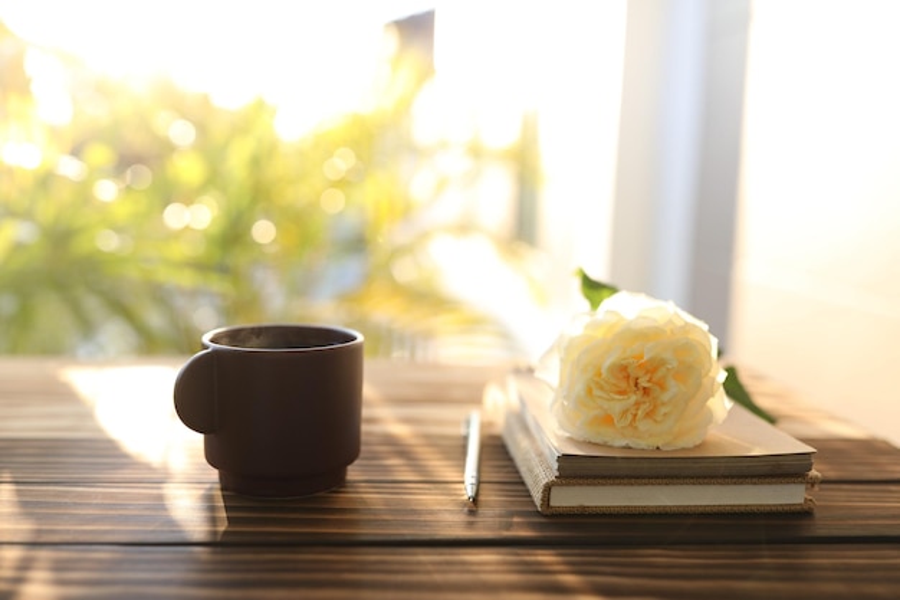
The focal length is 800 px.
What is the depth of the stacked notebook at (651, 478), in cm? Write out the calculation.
Edges: (497, 426), (821, 476)
Physical size across the view ≈ 19.7 cm
Apparent size = √((821 - 497)² + (476 - 426)²) = 328 px
Distance = focal length · physical size / apparent size = 800 · 19.7 / 328 = 48.0 cm
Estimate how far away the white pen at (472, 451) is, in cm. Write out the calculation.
Edges: (473, 410), (471, 502)
Physical size across the view ≈ 6.6 cm
Apparent size = √((473 - 471)² + (502 - 410)²) = 92 px
Distance = focal length · physical size / apparent size = 800 · 6.6 / 92 = 57.4 cm
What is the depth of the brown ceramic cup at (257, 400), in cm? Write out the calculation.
Edges: (173, 405), (362, 405)
Physical size across the view ≈ 11.5 cm
Apparent size = 362 - 173 = 189 px
Distance = focal length · physical size / apparent size = 800 · 11.5 / 189 = 48.7 cm
